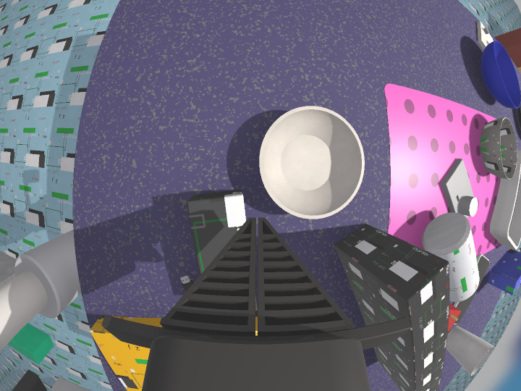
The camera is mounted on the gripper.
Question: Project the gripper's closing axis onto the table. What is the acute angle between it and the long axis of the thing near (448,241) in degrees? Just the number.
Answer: 49

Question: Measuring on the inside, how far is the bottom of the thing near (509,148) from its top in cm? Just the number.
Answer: 4.1

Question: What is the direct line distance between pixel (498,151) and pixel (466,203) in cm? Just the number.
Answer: 10.7

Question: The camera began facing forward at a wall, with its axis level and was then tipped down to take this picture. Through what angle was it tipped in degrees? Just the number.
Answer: 80

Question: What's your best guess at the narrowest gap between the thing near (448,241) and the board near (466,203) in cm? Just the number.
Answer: 2.3

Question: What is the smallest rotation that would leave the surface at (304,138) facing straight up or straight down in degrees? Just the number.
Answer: 2

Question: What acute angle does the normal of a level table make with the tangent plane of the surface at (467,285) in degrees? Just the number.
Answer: 67

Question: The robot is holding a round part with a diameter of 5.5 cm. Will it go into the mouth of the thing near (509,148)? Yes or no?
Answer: yes

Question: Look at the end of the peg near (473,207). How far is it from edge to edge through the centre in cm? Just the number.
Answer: 2.8

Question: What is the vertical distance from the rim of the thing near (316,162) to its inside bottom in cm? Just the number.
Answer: 2.2

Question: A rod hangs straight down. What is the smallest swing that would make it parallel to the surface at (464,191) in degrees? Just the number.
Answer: 90

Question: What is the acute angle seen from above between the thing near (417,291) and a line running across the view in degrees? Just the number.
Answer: 62

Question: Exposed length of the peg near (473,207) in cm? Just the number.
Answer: 1.5

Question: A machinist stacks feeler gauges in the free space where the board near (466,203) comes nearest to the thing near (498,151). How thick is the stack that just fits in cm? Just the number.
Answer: 6.5

